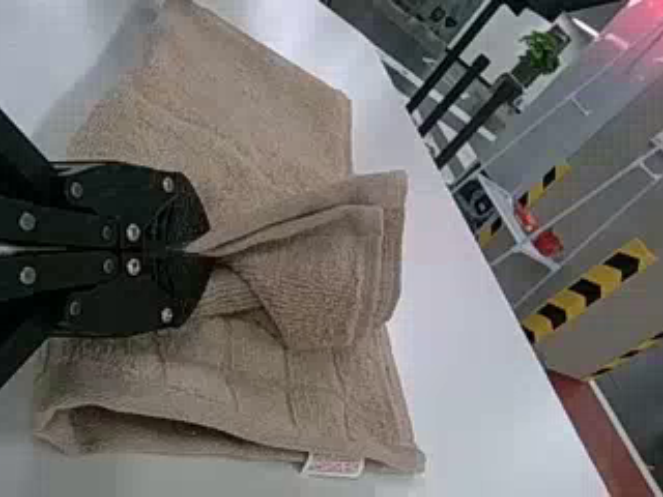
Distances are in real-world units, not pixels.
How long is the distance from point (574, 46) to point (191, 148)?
11.723 metres

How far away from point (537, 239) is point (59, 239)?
2.110 m

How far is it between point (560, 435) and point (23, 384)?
0.332 meters

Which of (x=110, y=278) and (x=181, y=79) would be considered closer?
(x=110, y=278)

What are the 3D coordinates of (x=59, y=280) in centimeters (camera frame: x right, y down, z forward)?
(-7.4, 0.9, 12.7)

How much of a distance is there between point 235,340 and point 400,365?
0.348ft

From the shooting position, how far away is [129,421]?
0.532 feet

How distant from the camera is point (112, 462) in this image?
15.1 centimetres

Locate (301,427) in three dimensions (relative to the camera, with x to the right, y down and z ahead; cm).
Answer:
(-1.3, 7.8, 19.8)

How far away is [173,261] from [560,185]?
8.053 feet

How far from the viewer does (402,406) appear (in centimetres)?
24.0

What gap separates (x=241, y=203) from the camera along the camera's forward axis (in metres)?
0.275

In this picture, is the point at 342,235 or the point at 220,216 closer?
the point at 342,235

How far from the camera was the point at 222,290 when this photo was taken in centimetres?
20.8

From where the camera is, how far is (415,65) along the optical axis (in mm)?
6647

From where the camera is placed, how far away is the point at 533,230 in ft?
6.591

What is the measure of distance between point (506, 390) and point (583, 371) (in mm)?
2551

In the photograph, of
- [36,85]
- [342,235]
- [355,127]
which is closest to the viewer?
[342,235]

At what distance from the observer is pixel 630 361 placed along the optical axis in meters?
3.426

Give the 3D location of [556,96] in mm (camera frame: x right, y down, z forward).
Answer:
(1304, -883, 2505)

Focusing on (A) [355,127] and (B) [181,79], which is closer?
(B) [181,79]

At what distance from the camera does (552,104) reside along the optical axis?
2.515m

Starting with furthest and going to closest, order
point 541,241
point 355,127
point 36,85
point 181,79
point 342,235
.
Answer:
1. point 541,241
2. point 355,127
3. point 181,79
4. point 36,85
5. point 342,235
